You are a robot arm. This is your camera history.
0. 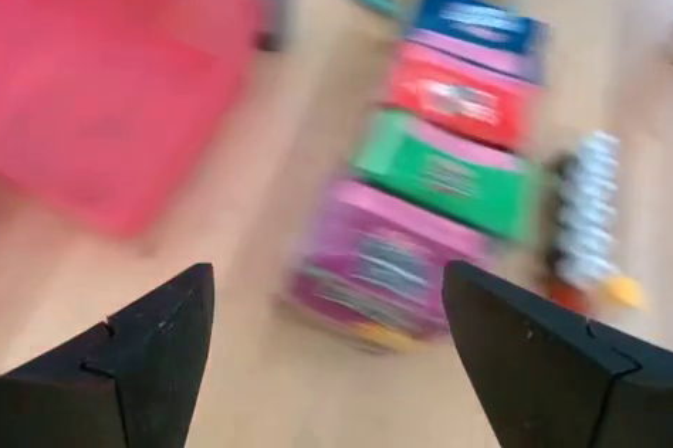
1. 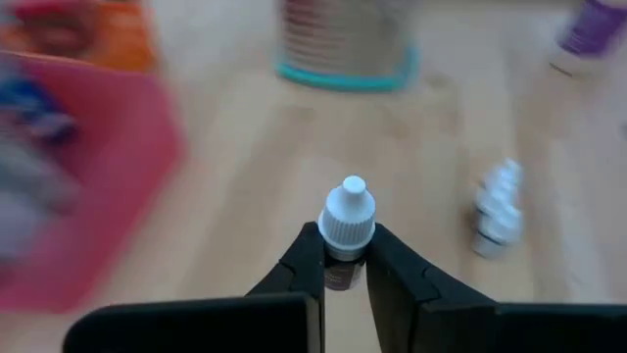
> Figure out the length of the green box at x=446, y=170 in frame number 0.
It measures roughly 0.075m.
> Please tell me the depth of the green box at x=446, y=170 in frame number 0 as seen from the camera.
0.200m.
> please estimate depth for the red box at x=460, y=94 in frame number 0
It's roughly 0.216m from the lens.
